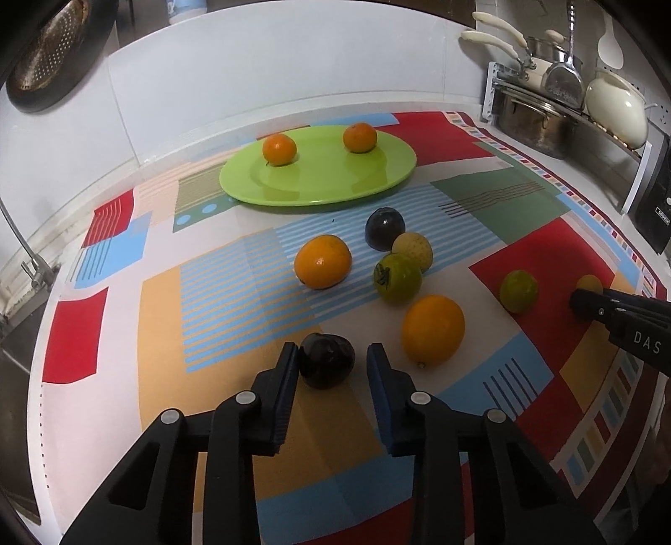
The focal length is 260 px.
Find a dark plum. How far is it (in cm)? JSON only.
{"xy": [325, 356], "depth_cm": 10.7}
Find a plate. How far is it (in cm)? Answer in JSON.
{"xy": [325, 173], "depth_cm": 25.8}
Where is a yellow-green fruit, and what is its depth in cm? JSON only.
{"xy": [413, 245], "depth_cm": 15.3}
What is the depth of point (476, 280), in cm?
15.9
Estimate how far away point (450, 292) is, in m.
0.155
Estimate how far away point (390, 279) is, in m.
0.138
